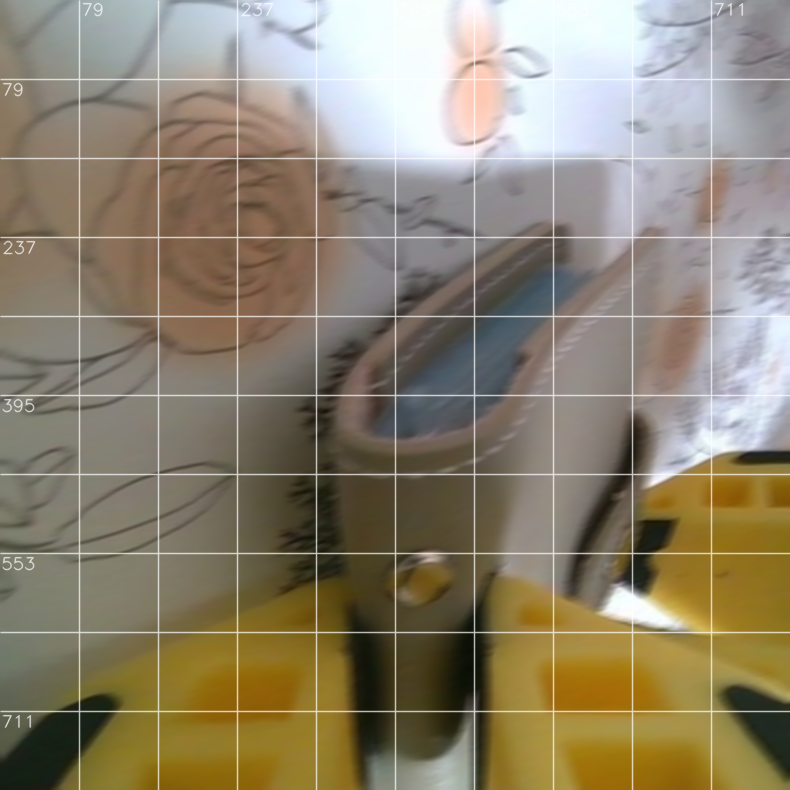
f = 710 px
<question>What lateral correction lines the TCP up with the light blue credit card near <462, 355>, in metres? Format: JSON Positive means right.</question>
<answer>{"right_m": 0.006}</answer>
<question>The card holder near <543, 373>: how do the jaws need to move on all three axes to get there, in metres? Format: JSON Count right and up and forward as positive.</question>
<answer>{"right_m": 0.014, "up_m": 0.036, "forward_m": 0.000}</answer>
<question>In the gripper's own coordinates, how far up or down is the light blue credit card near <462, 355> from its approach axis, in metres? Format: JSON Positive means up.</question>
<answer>{"up_m": 0.032}</answer>
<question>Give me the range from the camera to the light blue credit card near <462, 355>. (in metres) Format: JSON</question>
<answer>{"answer_m": 0.092}</answer>
